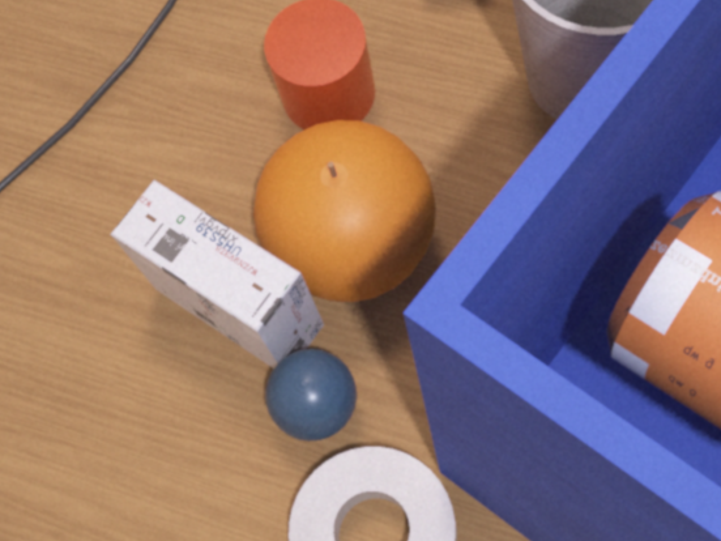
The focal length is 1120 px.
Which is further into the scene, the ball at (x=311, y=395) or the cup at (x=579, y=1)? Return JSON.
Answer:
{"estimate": "cup"}
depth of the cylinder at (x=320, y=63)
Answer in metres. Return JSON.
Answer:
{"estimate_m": 0.514}
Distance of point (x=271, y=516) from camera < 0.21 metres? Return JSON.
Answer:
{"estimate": false}
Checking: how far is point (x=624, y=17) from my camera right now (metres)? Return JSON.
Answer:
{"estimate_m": 0.540}
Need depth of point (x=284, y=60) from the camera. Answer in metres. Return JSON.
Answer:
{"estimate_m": 0.516}
